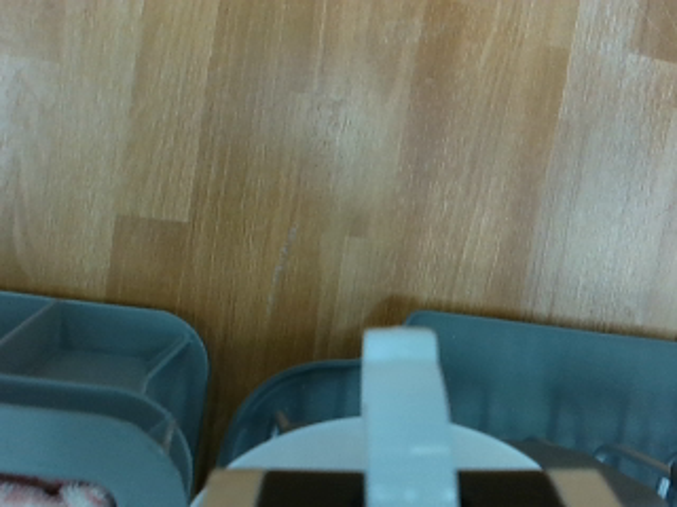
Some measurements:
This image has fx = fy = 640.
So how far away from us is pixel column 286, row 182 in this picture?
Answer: 10.4 inches
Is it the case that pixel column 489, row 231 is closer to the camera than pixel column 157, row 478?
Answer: no
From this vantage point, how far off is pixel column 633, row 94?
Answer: 11.2 inches
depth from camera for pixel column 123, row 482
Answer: 5.8 inches
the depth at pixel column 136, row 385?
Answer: 8.7 inches
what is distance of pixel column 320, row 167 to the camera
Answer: 10.5 inches
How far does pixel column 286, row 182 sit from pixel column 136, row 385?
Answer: 3.8 inches
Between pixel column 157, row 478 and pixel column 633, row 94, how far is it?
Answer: 9.7 inches
